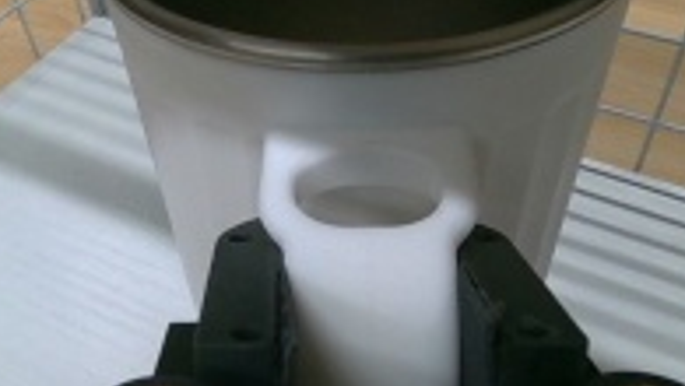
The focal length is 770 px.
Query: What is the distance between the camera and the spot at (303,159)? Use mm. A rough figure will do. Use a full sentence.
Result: The spot at (303,159) appears at a camera distance of 85 millimetres.
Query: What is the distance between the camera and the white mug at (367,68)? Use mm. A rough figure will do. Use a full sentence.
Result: The white mug at (367,68) appears at a camera distance of 79 millimetres.
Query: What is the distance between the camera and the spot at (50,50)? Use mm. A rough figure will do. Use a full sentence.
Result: The spot at (50,50) appears at a camera distance of 278 millimetres.
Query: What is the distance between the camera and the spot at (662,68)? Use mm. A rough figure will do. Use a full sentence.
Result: The spot at (662,68) appears at a camera distance of 283 millimetres.
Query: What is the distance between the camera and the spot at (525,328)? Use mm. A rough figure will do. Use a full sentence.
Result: The spot at (525,328) appears at a camera distance of 70 millimetres.
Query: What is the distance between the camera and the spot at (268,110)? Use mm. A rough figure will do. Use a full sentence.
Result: The spot at (268,110) appears at a camera distance of 85 millimetres.
